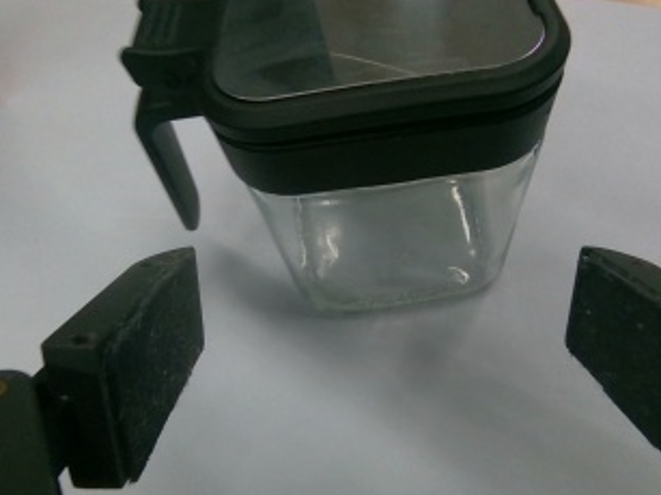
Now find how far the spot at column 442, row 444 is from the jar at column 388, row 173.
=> 8 centimetres
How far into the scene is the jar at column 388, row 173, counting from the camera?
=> 9 centimetres
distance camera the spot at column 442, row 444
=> 13 centimetres
